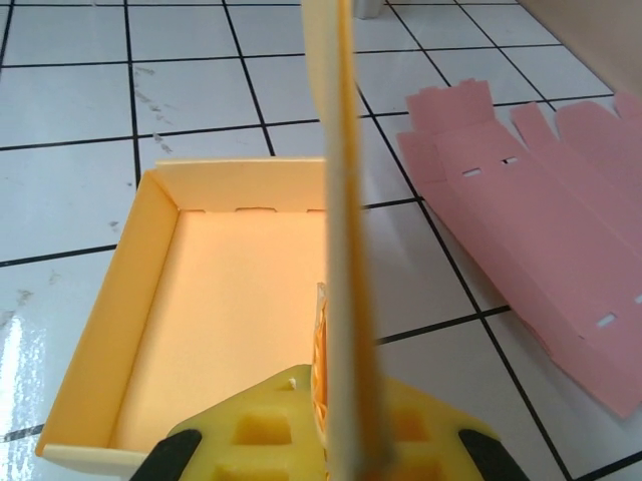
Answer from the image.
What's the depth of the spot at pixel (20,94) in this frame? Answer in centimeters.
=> 31.0 centimeters
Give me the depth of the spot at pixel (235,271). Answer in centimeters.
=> 22.5 centimeters
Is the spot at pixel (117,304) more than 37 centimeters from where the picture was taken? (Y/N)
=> N
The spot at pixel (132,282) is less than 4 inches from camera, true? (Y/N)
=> N
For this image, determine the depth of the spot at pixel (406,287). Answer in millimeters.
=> 262 millimeters
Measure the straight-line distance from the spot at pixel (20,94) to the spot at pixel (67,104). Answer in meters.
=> 0.037 meters
